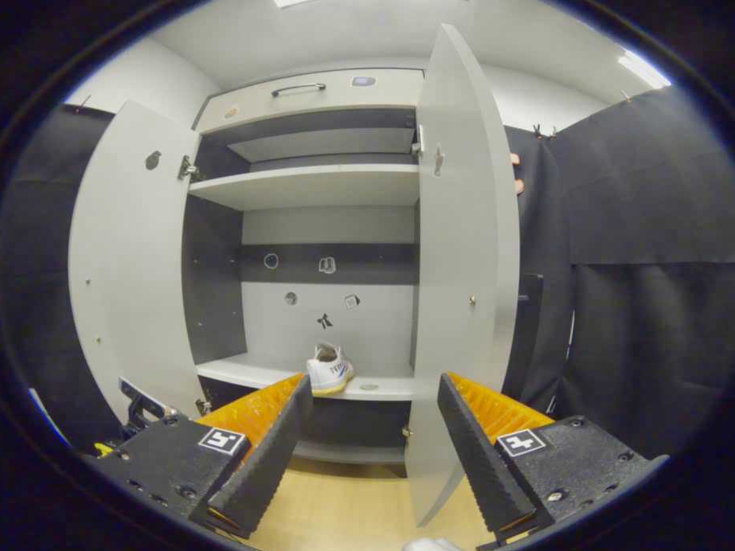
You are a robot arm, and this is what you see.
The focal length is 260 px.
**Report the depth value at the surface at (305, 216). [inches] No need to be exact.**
27 in or so.

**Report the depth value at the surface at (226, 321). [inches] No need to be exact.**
24 in or so.

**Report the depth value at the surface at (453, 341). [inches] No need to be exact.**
8 in or so.

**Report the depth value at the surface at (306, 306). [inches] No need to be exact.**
28 in or so.

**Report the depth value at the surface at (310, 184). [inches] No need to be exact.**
18 in or so.

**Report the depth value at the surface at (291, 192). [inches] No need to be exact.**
20 in or so.

